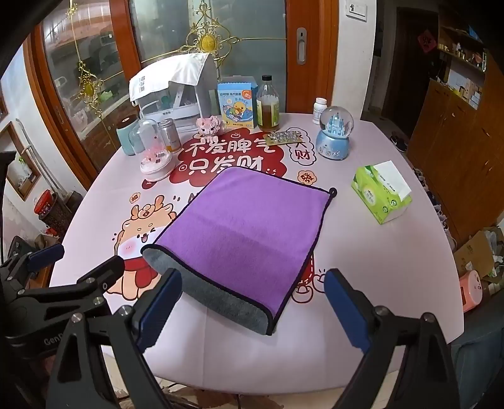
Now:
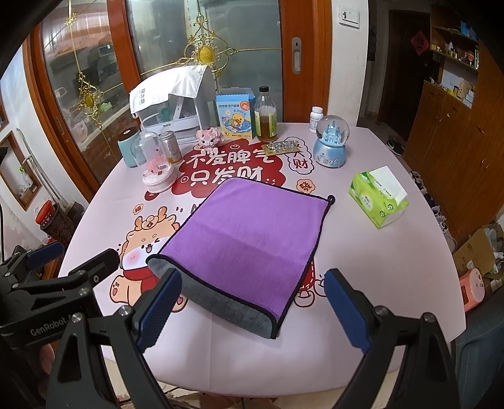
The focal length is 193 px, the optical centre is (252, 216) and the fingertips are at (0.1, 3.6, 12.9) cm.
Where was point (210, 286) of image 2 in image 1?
[206, 279]
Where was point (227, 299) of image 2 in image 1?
[222, 292]
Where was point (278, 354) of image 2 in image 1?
[274, 351]
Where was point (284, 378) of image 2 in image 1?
[279, 377]
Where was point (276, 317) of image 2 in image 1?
[272, 313]
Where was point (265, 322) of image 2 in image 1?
[261, 317]
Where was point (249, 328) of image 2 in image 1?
[244, 324]
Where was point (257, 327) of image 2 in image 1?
[252, 323]
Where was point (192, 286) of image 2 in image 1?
[187, 278]
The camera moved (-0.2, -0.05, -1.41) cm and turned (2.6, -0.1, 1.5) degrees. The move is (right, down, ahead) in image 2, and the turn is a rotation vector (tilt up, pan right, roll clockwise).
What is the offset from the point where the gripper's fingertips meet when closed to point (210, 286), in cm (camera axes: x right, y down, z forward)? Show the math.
Same point in image 1: (206, 279)
Lens distortion: small
Corrected for the turn = (206, 279) rotated by (-2.6, 0.1, -1.5) degrees = (207, 290)
Shift in y = 290 - 286 = 4 px, too small to triangulate
Depth ~ 33.3 cm
Right of the camera ~ -7.8 cm
Down from the camera ~ 13.0 cm
From the fingertips = (right, down, depth) - fingertips = (-7.8, 13.0, 33.3) - (0.1, 3.6, 12.9) = (-7.9, 9.4, 20.4) cm
Is that point where the fingertips would close? no
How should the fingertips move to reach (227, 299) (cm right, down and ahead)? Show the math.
Same point in image 1: (222, 292)
Lens distortion: small
Corrected for the turn = (222, 292) rotated by (-2.6, 0.1, -1.5) degrees = (224, 303)
Shift in y = 303 - 299 = 4 px, too small to triangulate
Depth ~ 31.4 cm
Right of the camera ~ -4.5 cm
Down from the camera ~ 14.5 cm
From the fingertips = (right, down, depth) - fingertips = (-4.5, 14.5, 31.4) - (0.1, 3.6, 12.9) = (-4.6, 10.9, 18.5) cm
Is that point where the fingertips would close? no
